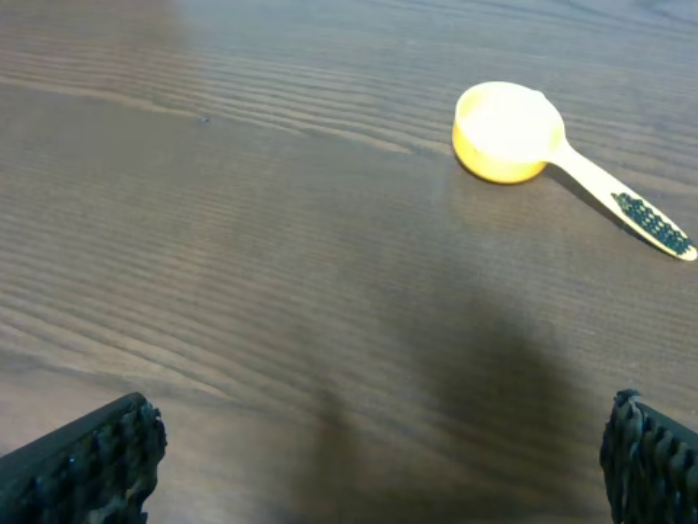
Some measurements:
Lining my fingers up with the yellow scoop takes a sideways move of 70 millimeters to the right.
The forward offset of the yellow scoop from the gripper's fingertips along the tool axis is 209 millimeters.
In the wrist camera frame, the gripper points at the yellow scoop by going up.
